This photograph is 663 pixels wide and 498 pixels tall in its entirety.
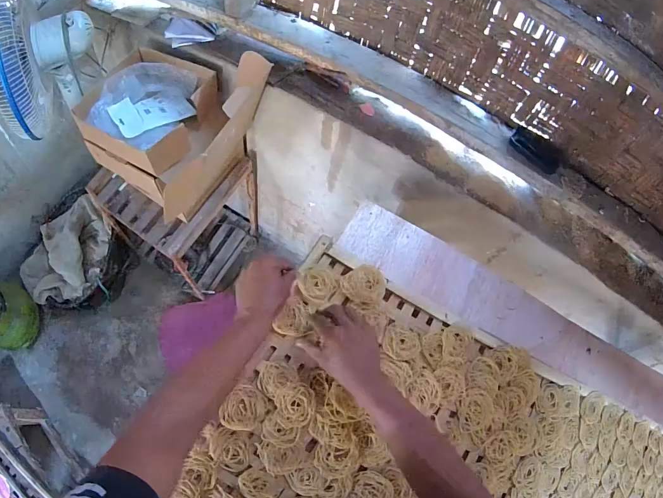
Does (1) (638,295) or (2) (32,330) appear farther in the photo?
(2) (32,330)

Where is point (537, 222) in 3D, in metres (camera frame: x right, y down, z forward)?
(0.427, -0.043, 0.726)

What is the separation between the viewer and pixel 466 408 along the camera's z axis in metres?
0.57

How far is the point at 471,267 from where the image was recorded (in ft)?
2.34

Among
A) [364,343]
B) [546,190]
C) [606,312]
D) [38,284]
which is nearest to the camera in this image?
[364,343]

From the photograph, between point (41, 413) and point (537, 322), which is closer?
point (537, 322)

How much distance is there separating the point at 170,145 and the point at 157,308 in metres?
0.71

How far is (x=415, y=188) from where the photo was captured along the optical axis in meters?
0.80

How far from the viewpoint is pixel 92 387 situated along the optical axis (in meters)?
1.08

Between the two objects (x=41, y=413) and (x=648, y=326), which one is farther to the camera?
(x=41, y=413)

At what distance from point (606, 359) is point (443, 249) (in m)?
0.45

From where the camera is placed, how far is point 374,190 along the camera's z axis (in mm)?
870

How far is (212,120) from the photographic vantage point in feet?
2.71

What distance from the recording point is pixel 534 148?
0.65 metres

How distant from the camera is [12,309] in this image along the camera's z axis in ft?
3.27

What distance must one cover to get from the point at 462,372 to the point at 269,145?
69.8 centimetres

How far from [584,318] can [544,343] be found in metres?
0.24

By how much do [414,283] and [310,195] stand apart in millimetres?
459

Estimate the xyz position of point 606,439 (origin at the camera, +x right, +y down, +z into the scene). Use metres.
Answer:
(0.543, 0.400, 0.561)

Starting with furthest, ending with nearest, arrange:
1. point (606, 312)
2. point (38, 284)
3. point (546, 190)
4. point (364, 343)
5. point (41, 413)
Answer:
point (38, 284), point (41, 413), point (606, 312), point (546, 190), point (364, 343)

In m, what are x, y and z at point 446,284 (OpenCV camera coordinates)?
(0.211, 0.069, 0.697)

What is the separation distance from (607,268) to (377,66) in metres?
0.66

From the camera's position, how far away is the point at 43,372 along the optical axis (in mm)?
1050
